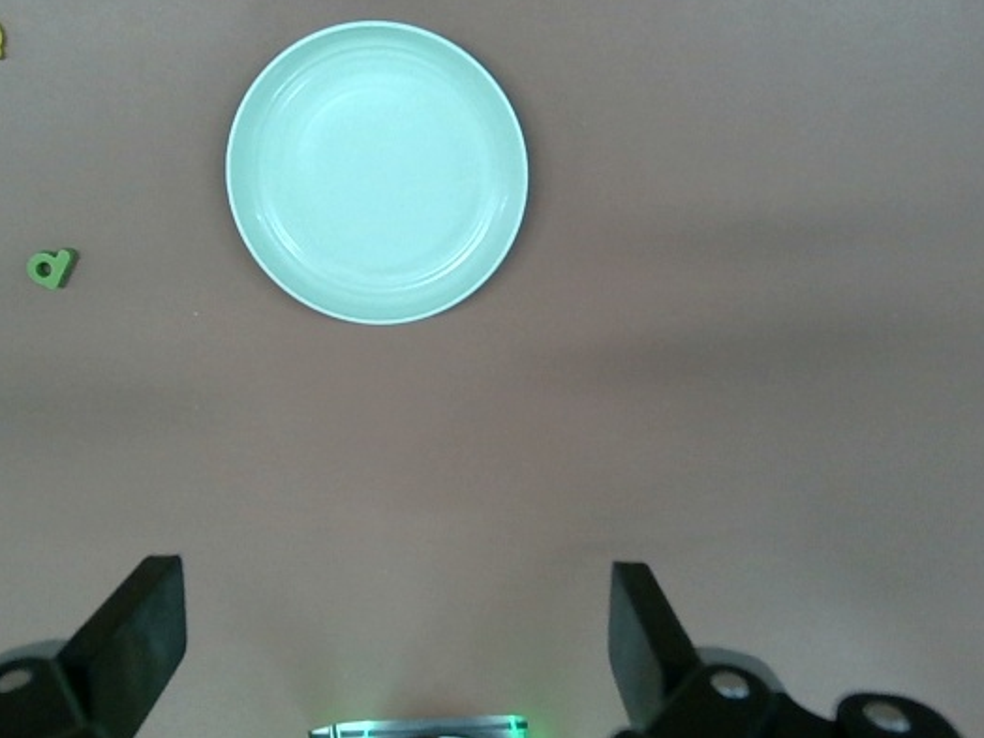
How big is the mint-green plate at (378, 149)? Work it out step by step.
Physical size ≈ 19.9 cm
Opposite edges: (377, 21), (377, 323)
Size in the image = 323 − 21 = 302 px
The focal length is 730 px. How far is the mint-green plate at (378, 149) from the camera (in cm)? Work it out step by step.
Depth = focal length × physical size ÷ size in the image = 730 × 19.9 ÷ 302 = 48.1 cm
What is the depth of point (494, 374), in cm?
55.0
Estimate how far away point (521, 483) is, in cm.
58.0
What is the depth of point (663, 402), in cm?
56.0
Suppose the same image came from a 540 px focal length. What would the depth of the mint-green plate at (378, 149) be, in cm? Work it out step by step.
Depth = focal length × physical size ÷ size in the image = 540 × 19.9 ÷ 302 = 35.6 cm
